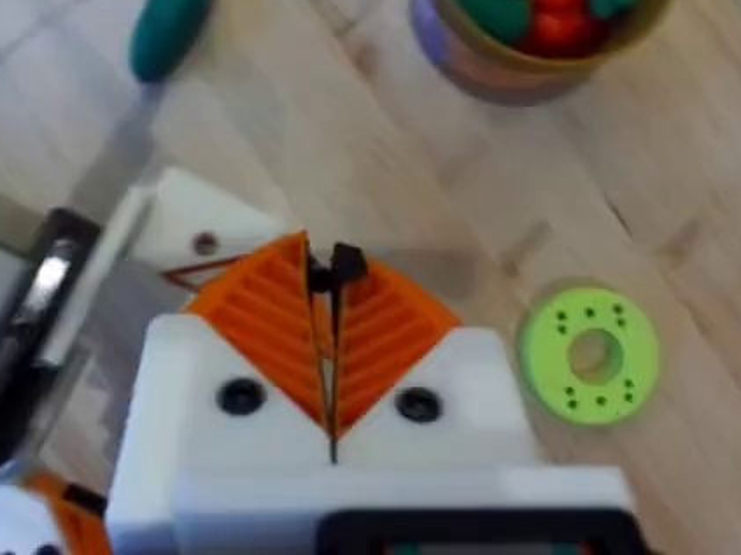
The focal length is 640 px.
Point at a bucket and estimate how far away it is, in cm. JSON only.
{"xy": [507, 74], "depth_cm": 37.3}
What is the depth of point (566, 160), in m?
0.439
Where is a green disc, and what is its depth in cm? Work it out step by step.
Pixel: (599, 394)
Edge pixels: (521, 356), (657, 356)
Size in the image = 657 − 521 = 136 px
Physical size ≈ 9.0 cm
Depth = focal length × physical size / size in the image = 640 × 9.0 / 136 = 42.4 cm
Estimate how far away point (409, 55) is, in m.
0.435
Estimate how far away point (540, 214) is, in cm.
43.6
